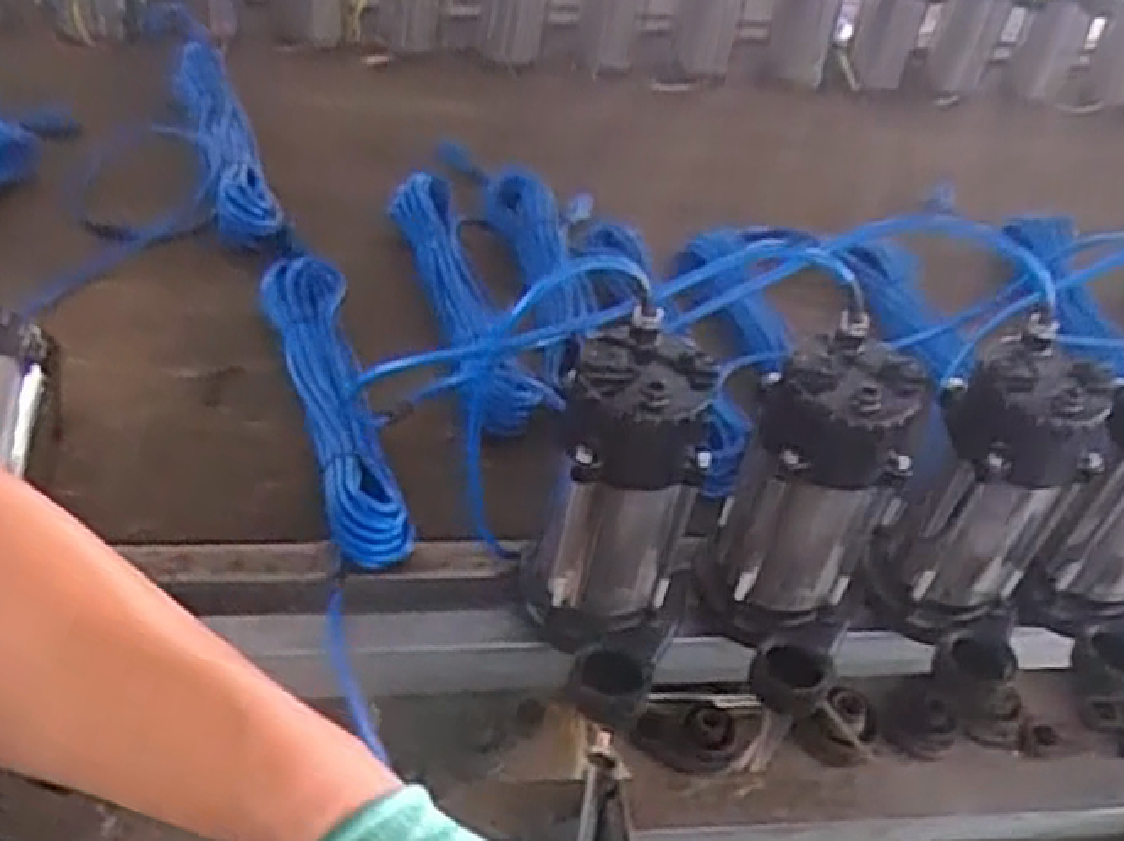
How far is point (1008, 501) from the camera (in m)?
0.750
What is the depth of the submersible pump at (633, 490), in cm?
76.8
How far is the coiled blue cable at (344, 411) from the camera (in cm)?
94.0
